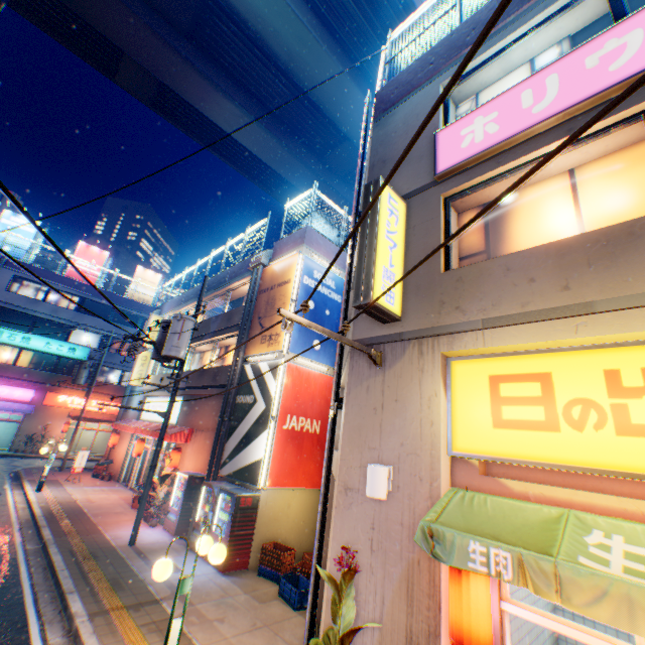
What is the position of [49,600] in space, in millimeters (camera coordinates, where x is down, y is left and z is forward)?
(6286, 6171, 7301)

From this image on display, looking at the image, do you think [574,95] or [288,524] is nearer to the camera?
[574,95]

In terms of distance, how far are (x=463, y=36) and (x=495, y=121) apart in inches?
123

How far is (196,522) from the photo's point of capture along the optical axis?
11.1 metres

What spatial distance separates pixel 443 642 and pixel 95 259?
4159 cm

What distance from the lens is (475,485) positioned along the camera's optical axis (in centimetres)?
423

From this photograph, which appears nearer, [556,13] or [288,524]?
[556,13]

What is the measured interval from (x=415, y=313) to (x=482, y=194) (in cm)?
254

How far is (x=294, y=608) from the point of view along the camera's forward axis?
7.93 meters

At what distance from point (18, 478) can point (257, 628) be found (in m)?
20.0

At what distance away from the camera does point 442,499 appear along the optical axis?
396 centimetres

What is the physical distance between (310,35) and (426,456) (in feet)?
71.3

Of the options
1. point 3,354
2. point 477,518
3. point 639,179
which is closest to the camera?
point 477,518

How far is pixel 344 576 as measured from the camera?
418cm

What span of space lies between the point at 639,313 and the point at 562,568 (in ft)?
8.70

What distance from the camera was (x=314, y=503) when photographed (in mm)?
12070

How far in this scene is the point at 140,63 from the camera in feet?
65.4

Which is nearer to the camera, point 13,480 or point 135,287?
point 13,480

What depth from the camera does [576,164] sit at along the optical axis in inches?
197

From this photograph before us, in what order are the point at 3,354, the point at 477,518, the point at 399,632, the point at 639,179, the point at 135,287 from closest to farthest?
the point at 477,518
the point at 399,632
the point at 639,179
the point at 3,354
the point at 135,287

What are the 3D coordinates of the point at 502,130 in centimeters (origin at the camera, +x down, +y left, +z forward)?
(-313, -293, 525)

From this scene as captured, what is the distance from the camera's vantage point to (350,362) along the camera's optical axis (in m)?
6.12

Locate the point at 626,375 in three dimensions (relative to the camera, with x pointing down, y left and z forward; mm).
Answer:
(563, -3235, 3434)
